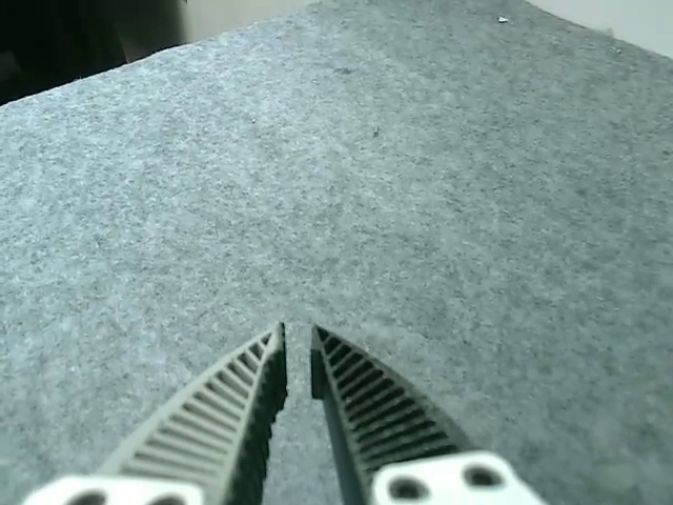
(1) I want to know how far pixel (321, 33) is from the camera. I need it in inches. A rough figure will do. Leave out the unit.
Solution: 16
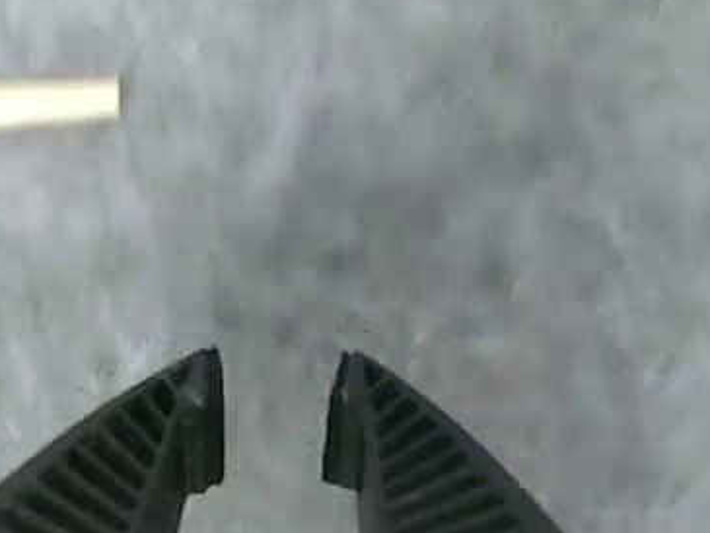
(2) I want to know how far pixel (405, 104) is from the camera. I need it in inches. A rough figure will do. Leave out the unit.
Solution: 6
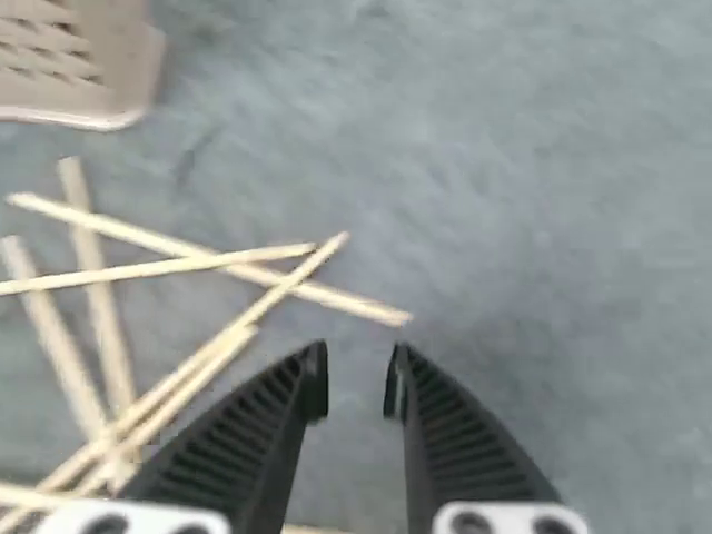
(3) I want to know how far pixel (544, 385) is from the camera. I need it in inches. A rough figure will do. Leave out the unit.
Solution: 10
